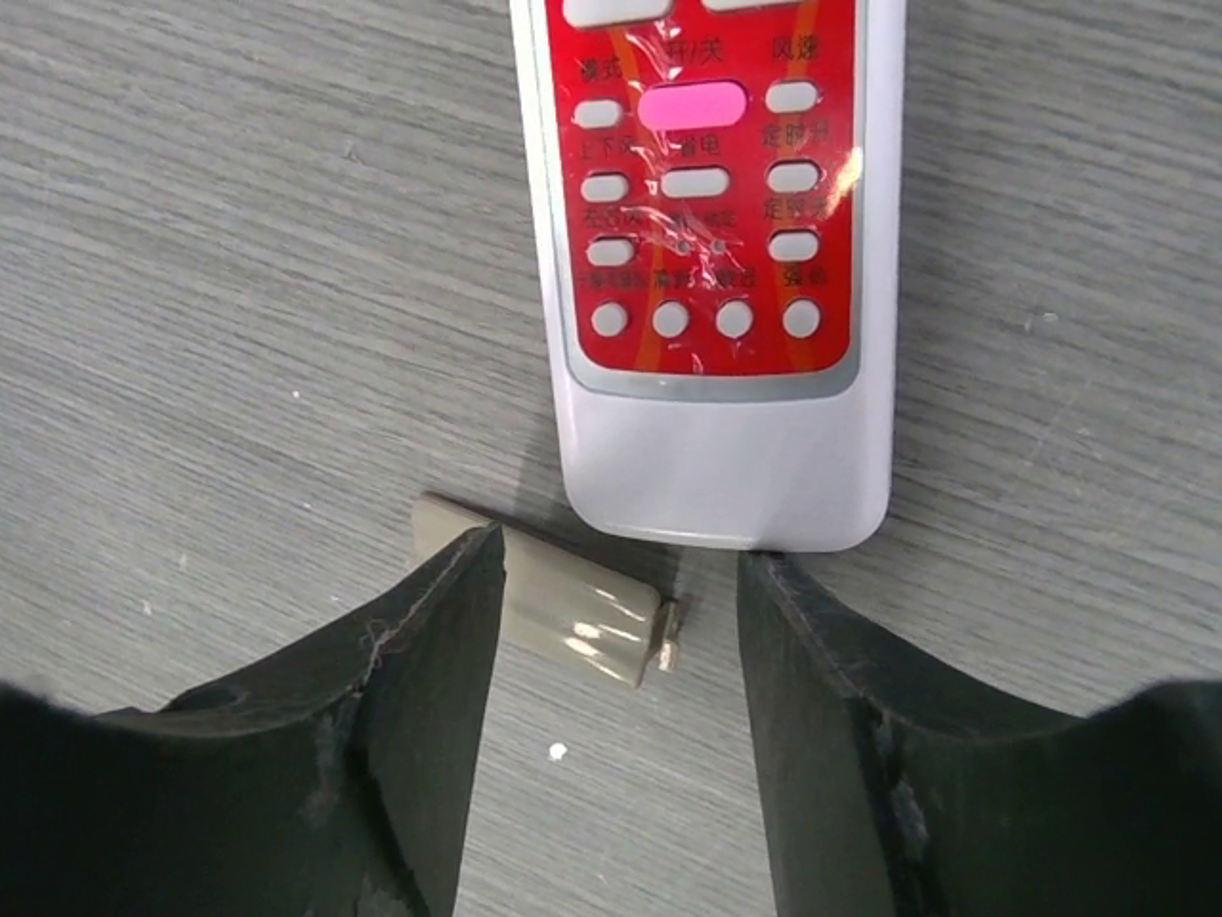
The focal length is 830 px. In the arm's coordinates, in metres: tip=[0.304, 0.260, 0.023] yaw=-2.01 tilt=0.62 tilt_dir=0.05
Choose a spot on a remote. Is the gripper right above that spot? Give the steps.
Remote: pixel (709, 106)
Going straight down, the gripper lands at: (634, 531)
Error right in the picture ≈ 0.017 m
Error up in the picture ≈ 0.073 m
Picture right, in the arm's axes = (cos(yaw), sin(yaw)) = (cos(-2.01), sin(-2.01)) = (-0.425, -0.905)
Picture up, in the arm's axes = (-sin(yaw), cos(yaw)) = (0.905, -0.425)
Move = error right × picture right + error up × picture up = 0.017 × (-0.425, -0.905) + 0.073 × (0.905, -0.425) = (0.059, -0.046) m
Goal = tip + move = (0.304, 0.260) + (0.059, -0.046) = (0.363, 0.214) m
Distance to move = √(0.059² + (-0.046)²) = 0.075 m
Lined up (within 0.02 m)? 0.075 ≥ 0.02, so no
